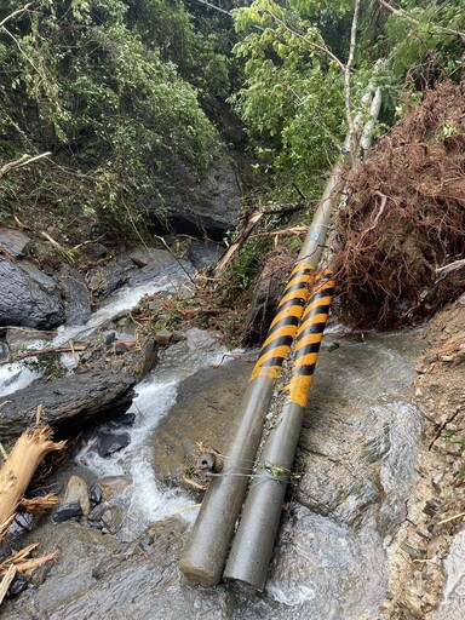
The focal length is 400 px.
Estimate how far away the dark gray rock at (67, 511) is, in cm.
290.0
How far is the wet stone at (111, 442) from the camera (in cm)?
357.0
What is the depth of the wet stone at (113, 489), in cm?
311.3
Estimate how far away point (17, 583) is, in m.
2.412
